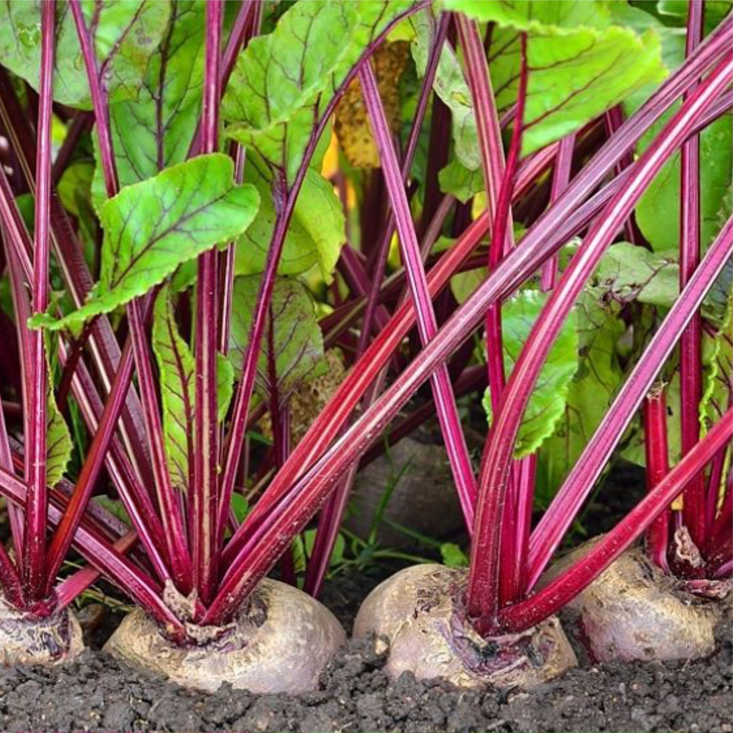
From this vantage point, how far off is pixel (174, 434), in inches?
Around 22.1 inches.

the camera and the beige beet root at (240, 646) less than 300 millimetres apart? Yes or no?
No.

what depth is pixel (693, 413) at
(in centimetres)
Around 59.5 centimetres.

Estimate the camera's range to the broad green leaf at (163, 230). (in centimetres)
Around 53.2 centimetres.

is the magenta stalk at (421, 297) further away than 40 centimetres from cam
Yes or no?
Yes.

